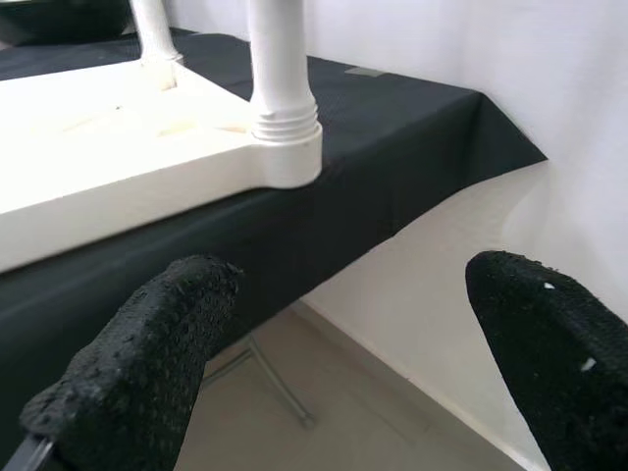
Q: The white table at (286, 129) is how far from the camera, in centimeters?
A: 28.2
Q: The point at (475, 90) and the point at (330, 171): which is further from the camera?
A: point at (475, 90)
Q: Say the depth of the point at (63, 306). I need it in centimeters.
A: 22.3
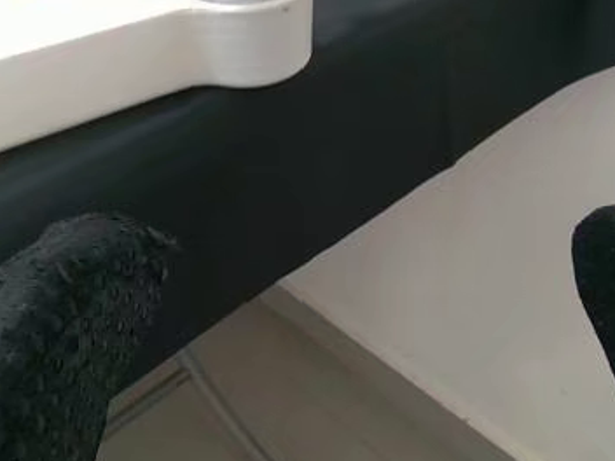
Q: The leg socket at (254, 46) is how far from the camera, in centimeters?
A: 27.9
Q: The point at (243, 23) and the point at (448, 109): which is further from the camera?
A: point at (448, 109)
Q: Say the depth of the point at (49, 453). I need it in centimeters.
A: 7.2
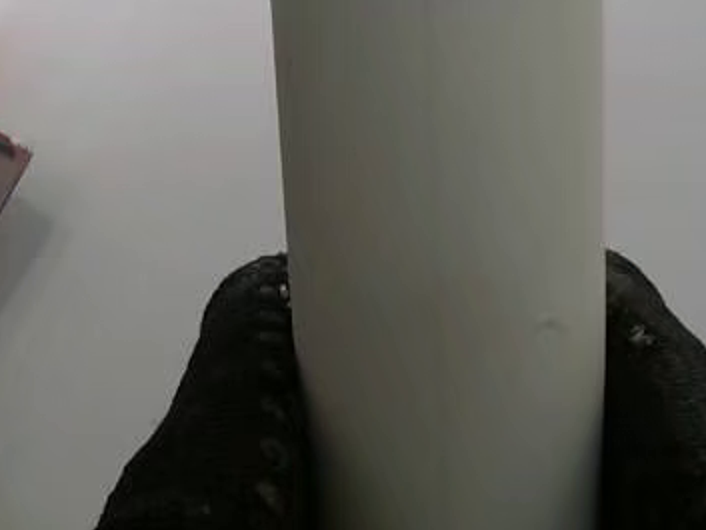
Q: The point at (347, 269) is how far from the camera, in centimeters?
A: 6.6
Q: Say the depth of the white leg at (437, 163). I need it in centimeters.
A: 6.1
